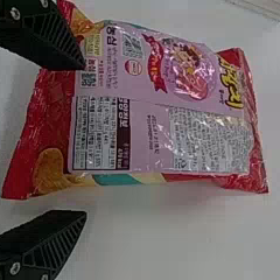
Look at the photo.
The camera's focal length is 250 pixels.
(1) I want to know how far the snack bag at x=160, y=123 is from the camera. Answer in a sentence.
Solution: It's about 205 mm away.
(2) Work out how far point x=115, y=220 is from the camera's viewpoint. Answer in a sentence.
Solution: It's about 205 mm away.
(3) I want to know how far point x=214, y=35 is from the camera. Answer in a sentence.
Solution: Its depth is about 408 mm.
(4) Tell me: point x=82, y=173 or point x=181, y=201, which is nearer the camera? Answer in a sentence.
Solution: Point x=82, y=173 sits closer.
